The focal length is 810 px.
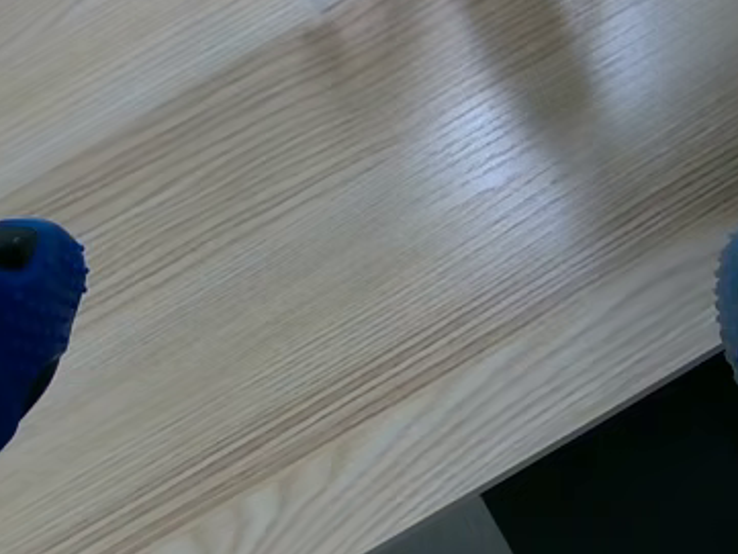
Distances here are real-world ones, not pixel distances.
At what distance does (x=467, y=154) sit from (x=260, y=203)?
0.082 meters

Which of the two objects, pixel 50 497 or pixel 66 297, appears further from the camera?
pixel 50 497

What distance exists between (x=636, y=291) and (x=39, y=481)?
0.222 meters

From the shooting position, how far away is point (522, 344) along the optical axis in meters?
0.274

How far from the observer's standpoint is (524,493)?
0.488m

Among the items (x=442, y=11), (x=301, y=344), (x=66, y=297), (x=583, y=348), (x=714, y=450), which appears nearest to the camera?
(x=66, y=297)

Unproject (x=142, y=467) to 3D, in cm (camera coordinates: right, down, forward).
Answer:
(-8.1, 6.7, 28.7)

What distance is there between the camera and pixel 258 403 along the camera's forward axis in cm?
28.6

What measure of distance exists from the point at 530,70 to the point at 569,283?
0.087 meters

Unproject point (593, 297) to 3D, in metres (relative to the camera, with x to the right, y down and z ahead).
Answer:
(0.075, 0.007, 0.274)

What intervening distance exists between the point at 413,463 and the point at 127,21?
9.38 inches

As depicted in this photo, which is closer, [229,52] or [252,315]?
[252,315]

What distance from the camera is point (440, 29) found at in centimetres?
32.2

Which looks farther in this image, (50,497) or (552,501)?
(552,501)

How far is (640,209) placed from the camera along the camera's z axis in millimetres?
281

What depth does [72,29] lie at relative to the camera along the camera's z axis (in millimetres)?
367

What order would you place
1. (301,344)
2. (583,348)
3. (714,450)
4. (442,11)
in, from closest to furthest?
(583,348)
(301,344)
(442,11)
(714,450)

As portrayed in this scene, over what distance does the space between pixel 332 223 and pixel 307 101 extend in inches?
2.23

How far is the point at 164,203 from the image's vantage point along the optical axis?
0.323 metres

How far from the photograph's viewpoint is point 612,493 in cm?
47.3

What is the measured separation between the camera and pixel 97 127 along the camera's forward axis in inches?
13.52

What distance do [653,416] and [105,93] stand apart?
350 millimetres

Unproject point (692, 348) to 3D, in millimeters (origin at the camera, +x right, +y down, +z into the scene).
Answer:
(103, 23, 262)
